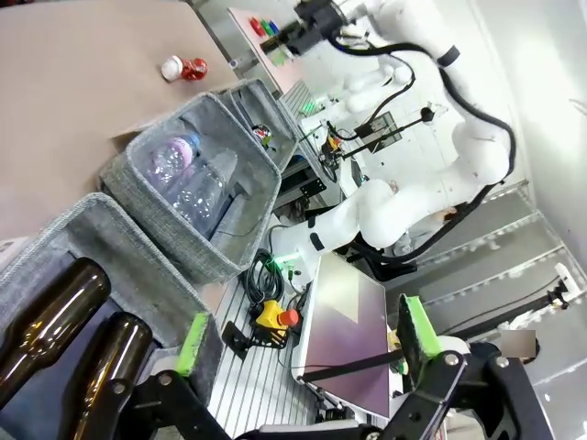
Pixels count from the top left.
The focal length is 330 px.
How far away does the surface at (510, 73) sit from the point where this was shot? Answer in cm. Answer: 221.2 cm
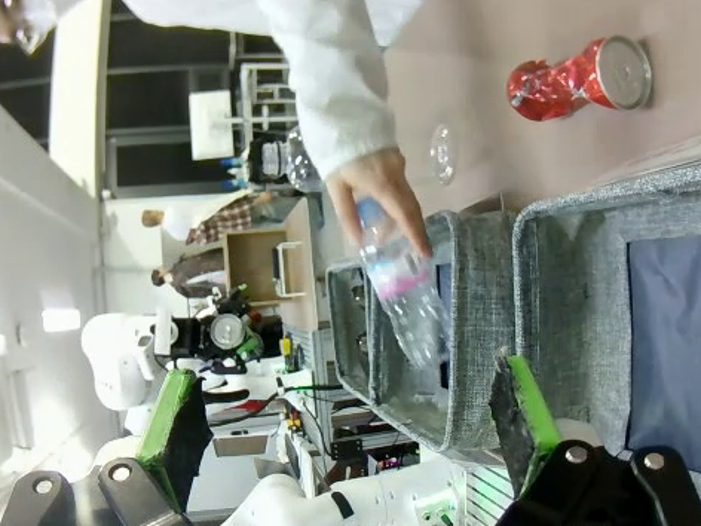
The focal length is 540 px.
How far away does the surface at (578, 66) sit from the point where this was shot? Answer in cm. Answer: 34.3 cm
